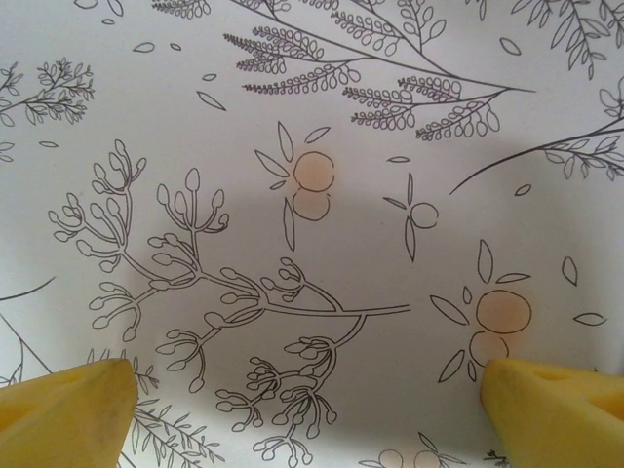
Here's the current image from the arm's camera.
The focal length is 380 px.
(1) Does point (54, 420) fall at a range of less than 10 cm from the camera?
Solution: Yes
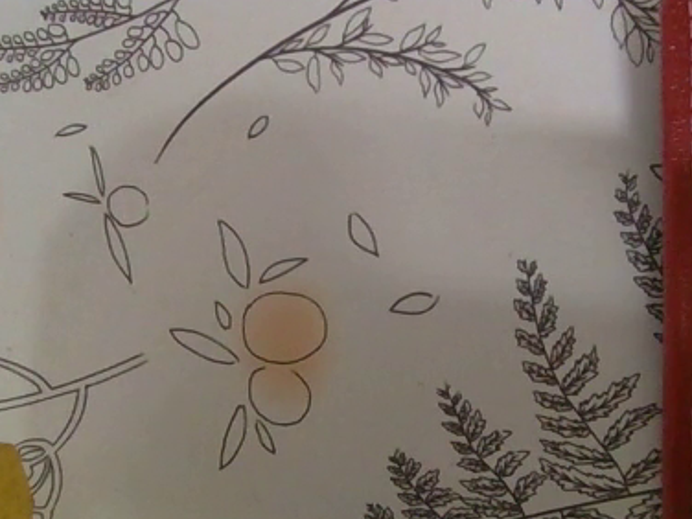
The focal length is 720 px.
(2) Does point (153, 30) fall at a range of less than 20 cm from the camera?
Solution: Yes
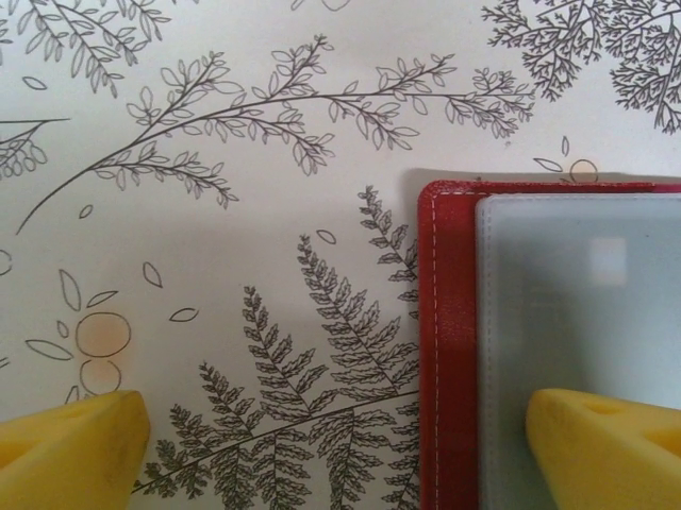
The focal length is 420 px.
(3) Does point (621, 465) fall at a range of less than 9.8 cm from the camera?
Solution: Yes
